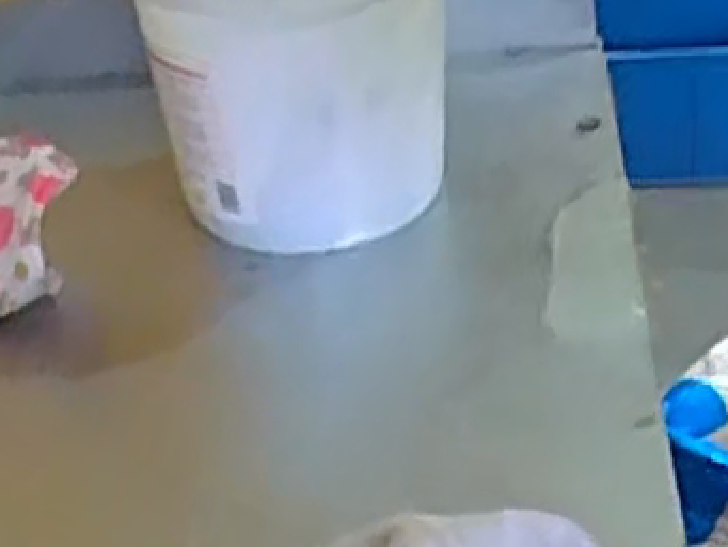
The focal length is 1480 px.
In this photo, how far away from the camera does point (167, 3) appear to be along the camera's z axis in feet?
1.605

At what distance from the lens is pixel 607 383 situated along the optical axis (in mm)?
471

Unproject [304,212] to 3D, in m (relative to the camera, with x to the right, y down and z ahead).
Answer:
(-0.022, -0.022, 0.533)

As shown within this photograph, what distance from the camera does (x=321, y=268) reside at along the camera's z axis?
21.10 inches

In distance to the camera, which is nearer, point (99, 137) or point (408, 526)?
point (408, 526)

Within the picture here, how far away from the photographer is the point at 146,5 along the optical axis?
1.634 feet

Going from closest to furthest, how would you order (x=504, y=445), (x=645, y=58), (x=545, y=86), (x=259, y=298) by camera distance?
(x=504, y=445)
(x=259, y=298)
(x=545, y=86)
(x=645, y=58)

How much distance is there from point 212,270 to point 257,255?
0.017 metres

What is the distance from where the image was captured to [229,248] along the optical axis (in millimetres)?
545

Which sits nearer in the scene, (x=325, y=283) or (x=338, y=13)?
(x=338, y=13)

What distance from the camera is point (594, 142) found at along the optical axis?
592 millimetres

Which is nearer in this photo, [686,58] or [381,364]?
[381,364]

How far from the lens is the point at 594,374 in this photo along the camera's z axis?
18.77 inches

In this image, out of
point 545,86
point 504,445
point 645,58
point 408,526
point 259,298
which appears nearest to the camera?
point 408,526

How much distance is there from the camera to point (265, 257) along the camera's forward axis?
0.541m

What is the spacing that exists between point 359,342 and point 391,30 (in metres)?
0.105

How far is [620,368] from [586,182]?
10.8cm

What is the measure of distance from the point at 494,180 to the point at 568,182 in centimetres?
2.9

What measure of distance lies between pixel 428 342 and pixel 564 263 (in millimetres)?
64

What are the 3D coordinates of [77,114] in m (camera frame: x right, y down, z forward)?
(-0.127, -0.071, 0.651)

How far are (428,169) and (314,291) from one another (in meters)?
0.061

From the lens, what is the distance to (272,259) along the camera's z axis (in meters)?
0.541

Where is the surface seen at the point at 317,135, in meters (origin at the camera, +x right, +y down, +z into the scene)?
(-0.017, -0.048, 0.516)
